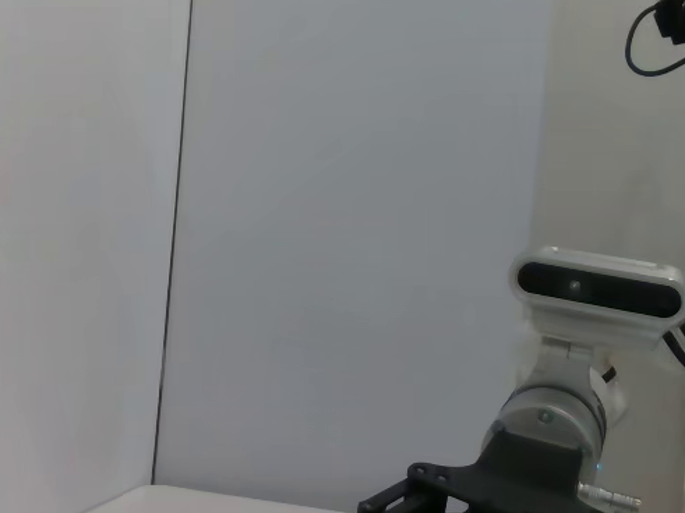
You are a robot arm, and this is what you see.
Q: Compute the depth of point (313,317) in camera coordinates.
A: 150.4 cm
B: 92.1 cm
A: B
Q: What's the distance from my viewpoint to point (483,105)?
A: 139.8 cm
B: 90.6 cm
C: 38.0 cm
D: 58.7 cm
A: B
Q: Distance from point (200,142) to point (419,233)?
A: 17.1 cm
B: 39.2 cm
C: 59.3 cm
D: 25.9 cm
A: D
